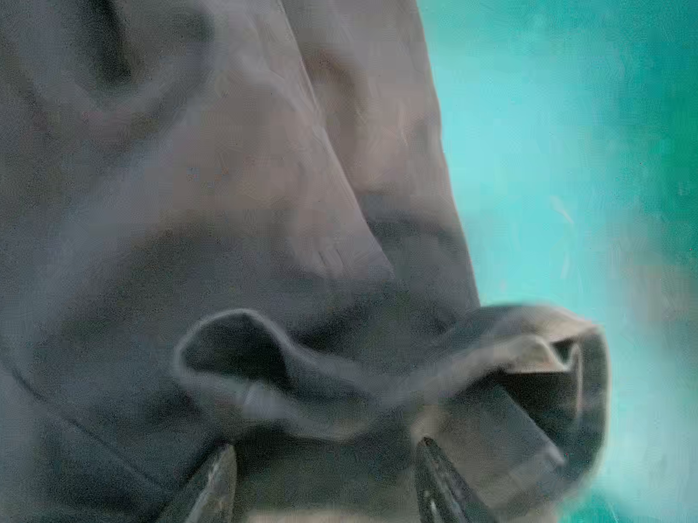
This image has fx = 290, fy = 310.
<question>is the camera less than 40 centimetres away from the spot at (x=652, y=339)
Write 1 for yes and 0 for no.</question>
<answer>1</answer>
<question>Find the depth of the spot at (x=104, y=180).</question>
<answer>Roughly 8.6 centimetres from the viewpoint.</answer>
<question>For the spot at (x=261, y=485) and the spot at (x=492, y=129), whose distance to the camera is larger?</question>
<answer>The spot at (x=492, y=129) is farther.</answer>
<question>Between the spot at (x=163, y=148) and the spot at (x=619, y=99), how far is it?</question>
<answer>Looks like 25.2 centimetres.</answer>
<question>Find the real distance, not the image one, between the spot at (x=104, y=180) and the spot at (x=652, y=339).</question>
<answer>Just about 28.2 centimetres.</answer>
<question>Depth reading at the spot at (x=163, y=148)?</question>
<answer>Estimated at 9.0 centimetres.</answer>
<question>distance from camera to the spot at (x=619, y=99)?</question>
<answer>It's about 19.6 centimetres away.</answer>
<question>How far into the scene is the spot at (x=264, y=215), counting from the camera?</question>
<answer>10.3 centimetres or so.</answer>
